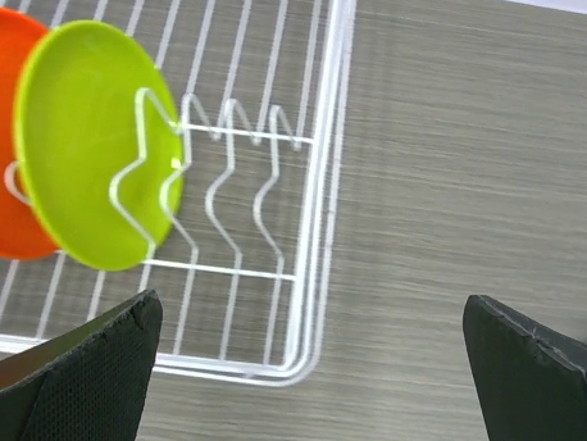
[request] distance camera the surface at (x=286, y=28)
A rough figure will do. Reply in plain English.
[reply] Approximately 46 centimeters.
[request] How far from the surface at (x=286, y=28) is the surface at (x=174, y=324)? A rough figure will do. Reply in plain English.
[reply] Around 27 centimeters, point to point.
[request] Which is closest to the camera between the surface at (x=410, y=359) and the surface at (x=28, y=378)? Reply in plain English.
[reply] Closer: the surface at (x=28, y=378)
